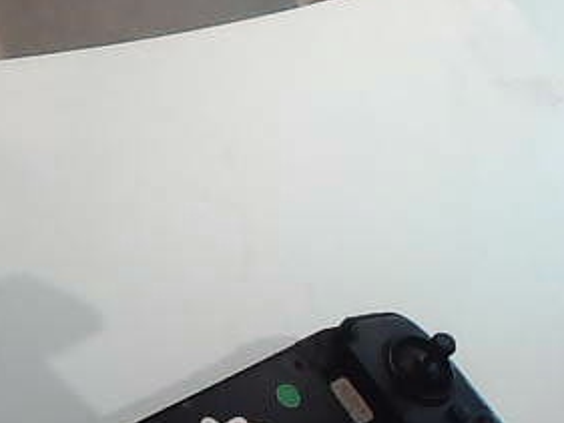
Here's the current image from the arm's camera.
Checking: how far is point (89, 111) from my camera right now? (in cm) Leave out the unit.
41.5
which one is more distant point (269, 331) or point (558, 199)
point (558, 199)
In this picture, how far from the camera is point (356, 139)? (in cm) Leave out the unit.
49.8
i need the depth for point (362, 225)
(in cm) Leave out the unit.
46.7
